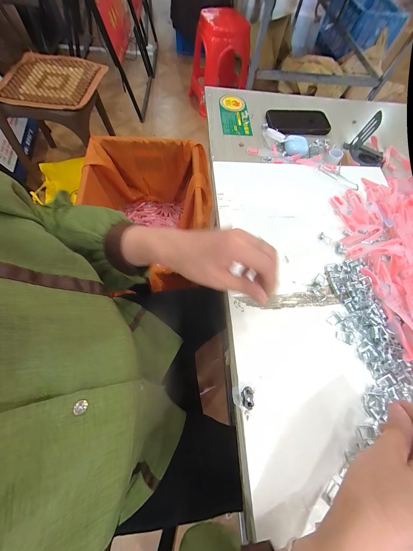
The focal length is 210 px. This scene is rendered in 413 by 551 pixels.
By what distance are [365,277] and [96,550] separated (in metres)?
0.420

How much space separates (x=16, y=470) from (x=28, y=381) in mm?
55

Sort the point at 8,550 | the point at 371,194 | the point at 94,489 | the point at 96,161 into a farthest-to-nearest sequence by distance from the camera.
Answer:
the point at 96,161 > the point at 371,194 > the point at 94,489 > the point at 8,550

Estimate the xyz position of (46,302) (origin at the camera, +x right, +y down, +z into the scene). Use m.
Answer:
(-0.137, 0.023, 0.177)

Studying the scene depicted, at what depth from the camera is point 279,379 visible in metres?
0.265

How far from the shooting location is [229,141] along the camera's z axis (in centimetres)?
45.8

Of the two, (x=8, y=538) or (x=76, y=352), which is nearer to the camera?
(x=8, y=538)

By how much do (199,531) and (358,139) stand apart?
70.1 centimetres

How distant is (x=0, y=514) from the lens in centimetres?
12.1

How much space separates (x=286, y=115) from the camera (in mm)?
498

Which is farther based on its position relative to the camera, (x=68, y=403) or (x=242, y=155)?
(x=242, y=155)

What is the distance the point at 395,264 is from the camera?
0.326 m

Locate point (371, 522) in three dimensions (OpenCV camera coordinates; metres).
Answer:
(0.122, 0.183, 0.153)

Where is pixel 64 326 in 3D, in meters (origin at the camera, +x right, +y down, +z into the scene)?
(-0.125, 0.045, 0.183)

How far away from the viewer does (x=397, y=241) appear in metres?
0.332

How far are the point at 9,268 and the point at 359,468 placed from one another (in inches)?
13.41

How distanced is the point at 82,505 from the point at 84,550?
0.024 meters

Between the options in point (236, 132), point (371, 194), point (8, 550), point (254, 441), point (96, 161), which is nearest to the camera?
point (8, 550)

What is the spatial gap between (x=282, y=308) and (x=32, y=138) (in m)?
1.737

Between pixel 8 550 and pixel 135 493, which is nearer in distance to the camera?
pixel 8 550

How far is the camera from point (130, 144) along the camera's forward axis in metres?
0.916

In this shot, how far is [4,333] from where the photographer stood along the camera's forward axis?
0.151m

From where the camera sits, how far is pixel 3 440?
0.137m
